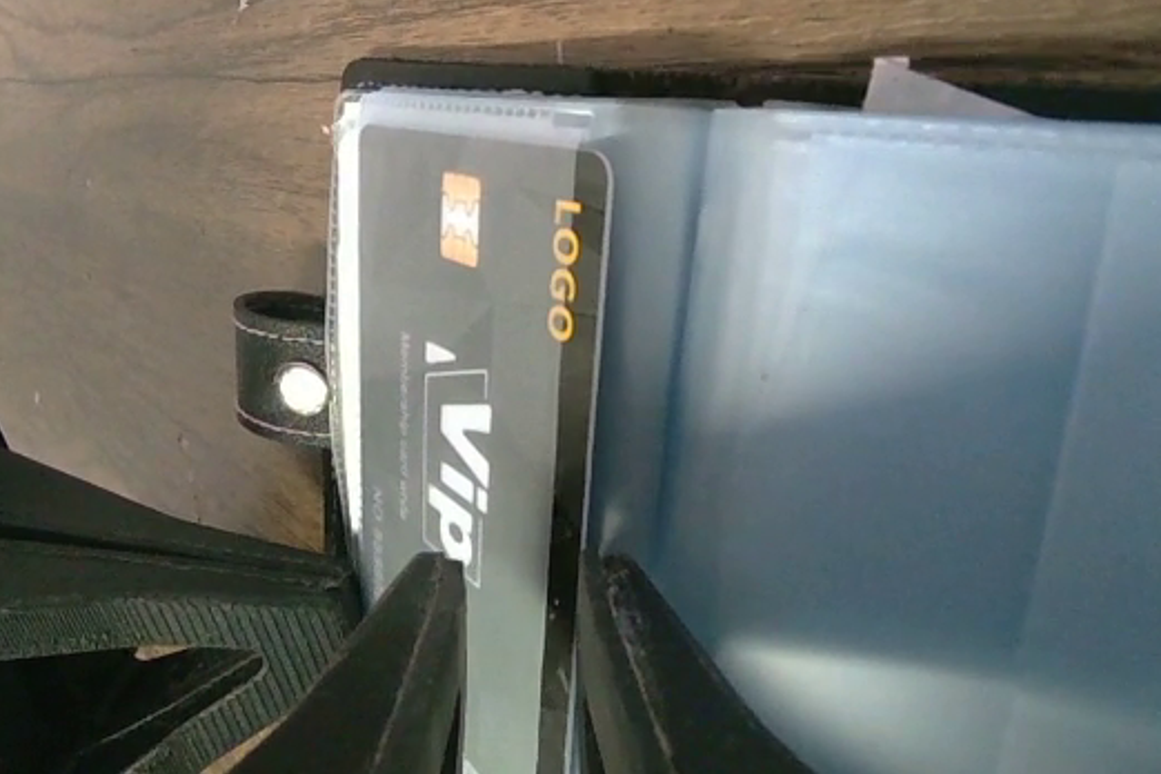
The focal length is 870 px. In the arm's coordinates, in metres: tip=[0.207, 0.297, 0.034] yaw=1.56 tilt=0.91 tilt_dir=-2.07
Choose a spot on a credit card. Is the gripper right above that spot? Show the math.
Credit card: at (479, 405)
Spot straight below the gripper: (556, 594)
Error right in the image ~ -0.013 m
Error up in the image ~ 0.021 m
Image right, in the arm's axes = (cos(yaw), sin(yaw)) = (cos(1.56), sin(1.56)) = (0.011, 1.000)
Image up, in the arm's axes = (-sin(yaw), cos(yaw)) = (-1.000, 0.011)
Move = error right * image right + error up * image up = -0.013 * (0.011, 1.000) + 0.021 * (-1.000, 0.011) = (-0.021, -0.013) m
Target = tip + move = (0.207, 0.297) + (-0.021, -0.013) = (0.186, 0.284) m
Length of the move = sqrt((-0.021)**2 + (-0.013)**2) = 0.025 m
Lined up (within 0.02 m)? 0.025 >= 0.02, so no
